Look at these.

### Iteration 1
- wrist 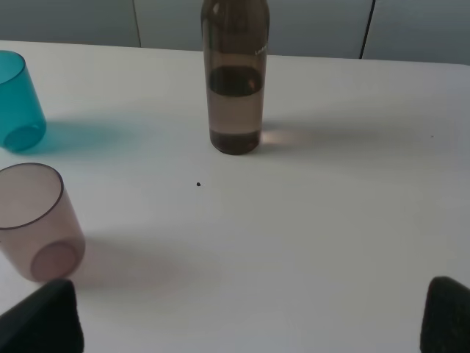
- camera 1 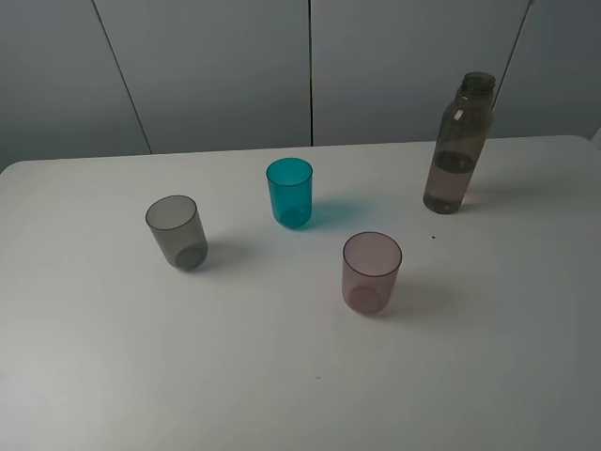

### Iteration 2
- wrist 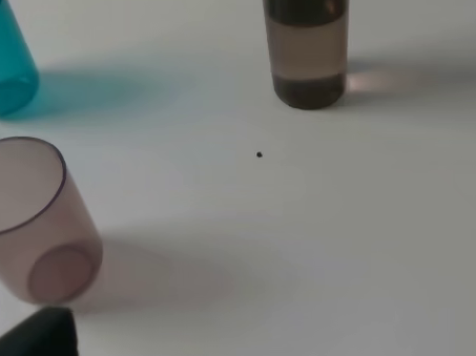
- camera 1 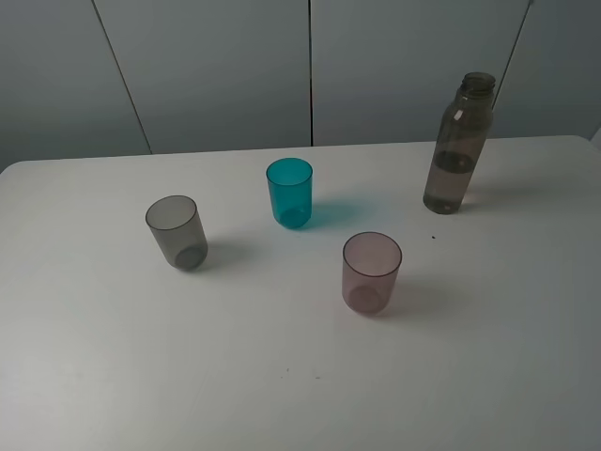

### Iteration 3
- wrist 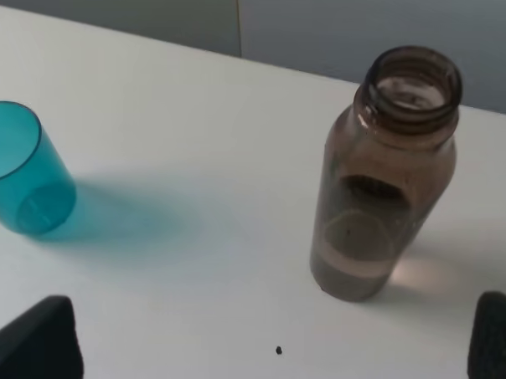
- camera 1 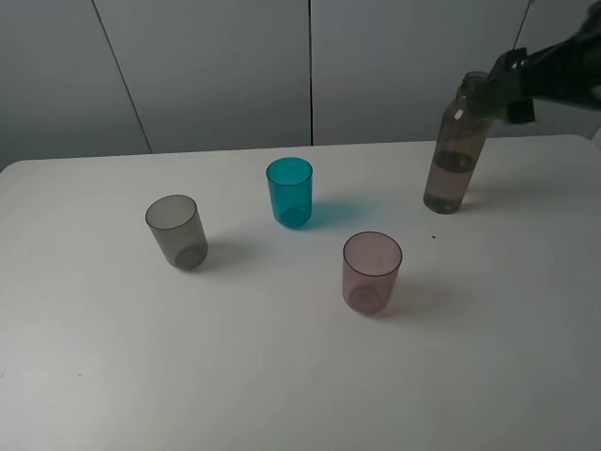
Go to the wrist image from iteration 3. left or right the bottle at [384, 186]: Right
